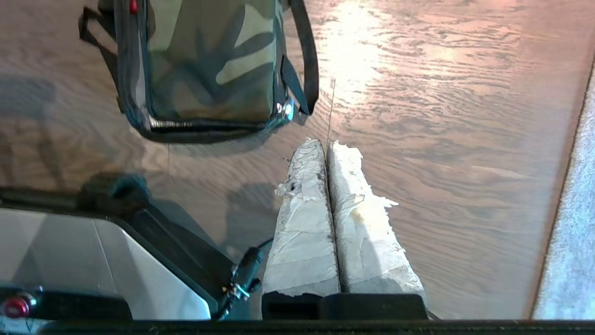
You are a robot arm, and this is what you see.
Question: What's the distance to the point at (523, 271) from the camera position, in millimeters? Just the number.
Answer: 582

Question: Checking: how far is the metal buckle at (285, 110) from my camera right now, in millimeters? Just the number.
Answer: 397

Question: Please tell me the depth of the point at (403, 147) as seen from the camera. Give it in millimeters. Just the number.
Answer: 537

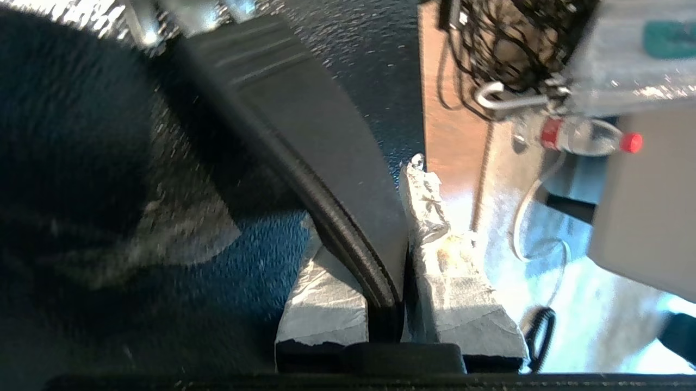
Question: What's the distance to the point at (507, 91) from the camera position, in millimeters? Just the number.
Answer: 683

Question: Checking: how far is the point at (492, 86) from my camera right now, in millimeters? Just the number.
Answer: 656

